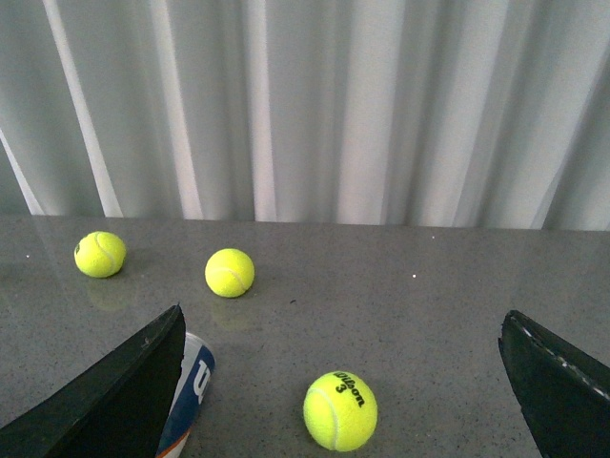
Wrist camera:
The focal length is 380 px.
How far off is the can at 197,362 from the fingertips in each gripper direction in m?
left 0.113 meters, then down 0.221 meters, then forward 0.178 meters
